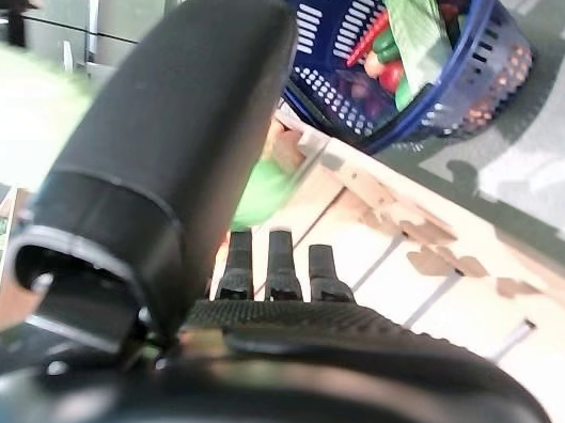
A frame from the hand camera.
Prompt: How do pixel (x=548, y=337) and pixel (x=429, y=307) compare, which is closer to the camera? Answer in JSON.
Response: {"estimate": "pixel (x=548, y=337)"}

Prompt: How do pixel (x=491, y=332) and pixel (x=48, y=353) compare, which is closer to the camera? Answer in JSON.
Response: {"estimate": "pixel (x=48, y=353)"}

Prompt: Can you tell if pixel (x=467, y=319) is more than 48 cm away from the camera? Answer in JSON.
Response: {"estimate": false}

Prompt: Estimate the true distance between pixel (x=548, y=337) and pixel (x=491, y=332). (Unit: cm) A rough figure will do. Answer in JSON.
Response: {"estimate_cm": 4}

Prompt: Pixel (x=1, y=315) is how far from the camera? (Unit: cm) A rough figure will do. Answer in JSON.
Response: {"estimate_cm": 36}

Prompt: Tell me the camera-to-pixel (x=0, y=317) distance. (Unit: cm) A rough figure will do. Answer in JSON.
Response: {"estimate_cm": 35}

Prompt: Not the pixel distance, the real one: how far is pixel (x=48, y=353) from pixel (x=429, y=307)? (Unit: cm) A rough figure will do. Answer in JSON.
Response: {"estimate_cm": 40}

